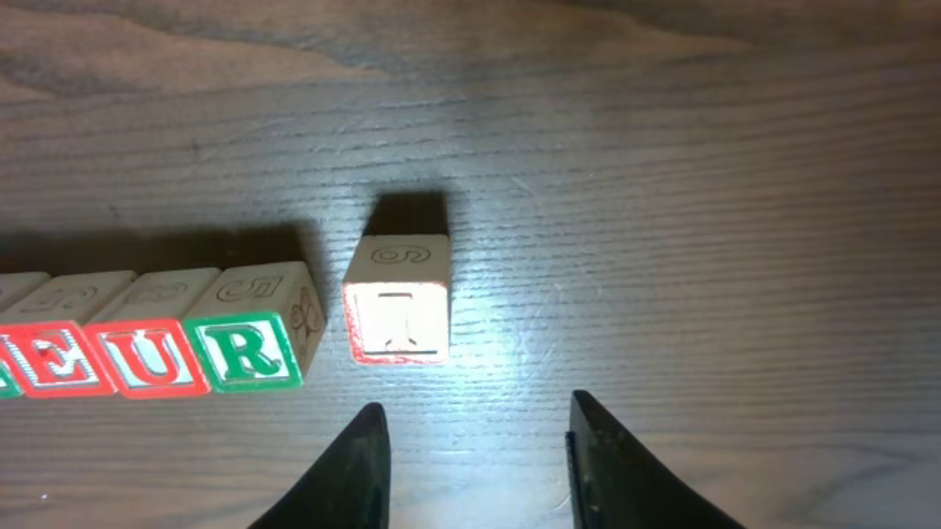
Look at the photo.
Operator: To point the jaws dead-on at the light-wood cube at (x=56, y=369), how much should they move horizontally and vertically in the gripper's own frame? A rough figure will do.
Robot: It's 0.13 m to the left and 0.02 m down in the gripper's frame.
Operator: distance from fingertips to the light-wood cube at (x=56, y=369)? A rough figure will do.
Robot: Something like 0.14 m.
